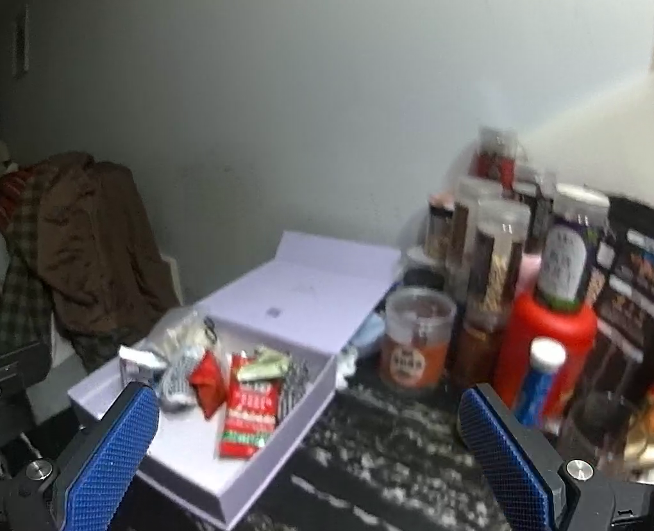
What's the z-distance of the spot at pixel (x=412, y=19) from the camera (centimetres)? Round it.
~52 cm
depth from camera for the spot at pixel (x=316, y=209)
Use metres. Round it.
~0.74 m
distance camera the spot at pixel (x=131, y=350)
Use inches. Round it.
~17 in
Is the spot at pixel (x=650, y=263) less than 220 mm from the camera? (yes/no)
no
